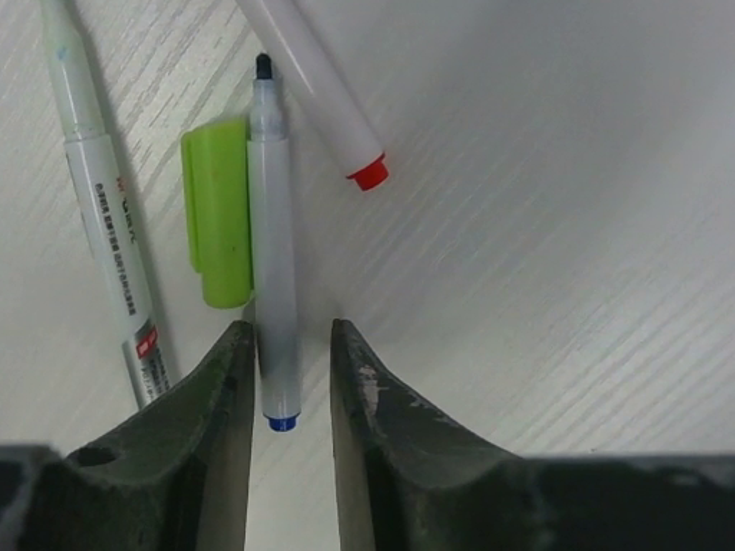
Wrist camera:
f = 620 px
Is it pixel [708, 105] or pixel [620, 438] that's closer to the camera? Pixel [708, 105]
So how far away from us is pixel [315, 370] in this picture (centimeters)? 15.4 cm
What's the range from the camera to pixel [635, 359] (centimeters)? 15.7 cm
